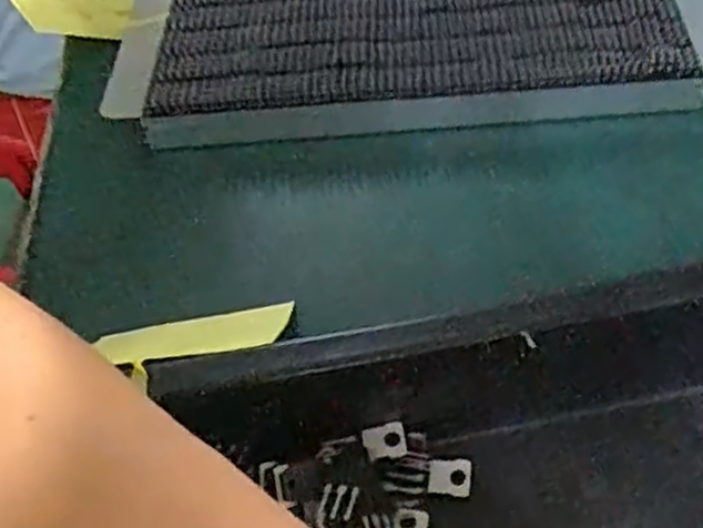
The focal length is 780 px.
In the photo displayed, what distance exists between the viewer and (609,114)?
0.45 m

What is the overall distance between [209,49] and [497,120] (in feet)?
0.60

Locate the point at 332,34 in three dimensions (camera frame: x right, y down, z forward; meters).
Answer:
(-0.011, -0.144, 0.489)

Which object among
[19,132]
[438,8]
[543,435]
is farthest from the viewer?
[19,132]

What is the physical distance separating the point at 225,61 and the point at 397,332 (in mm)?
255

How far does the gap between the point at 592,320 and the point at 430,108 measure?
7.05 inches

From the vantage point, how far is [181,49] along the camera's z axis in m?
0.49

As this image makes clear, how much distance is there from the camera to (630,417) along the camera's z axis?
13.04 inches

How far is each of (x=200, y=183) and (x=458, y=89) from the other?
16.6 cm

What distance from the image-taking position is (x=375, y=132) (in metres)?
0.47

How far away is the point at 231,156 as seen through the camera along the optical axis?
0.48 metres

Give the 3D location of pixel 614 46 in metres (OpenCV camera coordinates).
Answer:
(0.160, -0.133, 0.453)

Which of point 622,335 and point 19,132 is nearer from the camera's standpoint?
point 622,335

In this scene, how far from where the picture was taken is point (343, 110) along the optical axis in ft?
1.52

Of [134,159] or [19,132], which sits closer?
[134,159]

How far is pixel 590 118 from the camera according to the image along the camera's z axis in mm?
451

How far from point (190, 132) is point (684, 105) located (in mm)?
294

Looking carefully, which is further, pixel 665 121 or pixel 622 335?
pixel 665 121

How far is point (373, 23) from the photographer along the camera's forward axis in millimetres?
488

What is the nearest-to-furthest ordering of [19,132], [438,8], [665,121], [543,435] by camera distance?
[543,435], [665,121], [438,8], [19,132]

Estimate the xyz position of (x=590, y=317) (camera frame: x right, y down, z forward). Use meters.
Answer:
(0.106, 0.024, 0.335)

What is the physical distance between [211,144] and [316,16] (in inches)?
4.33

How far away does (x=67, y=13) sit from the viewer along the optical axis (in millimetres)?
581
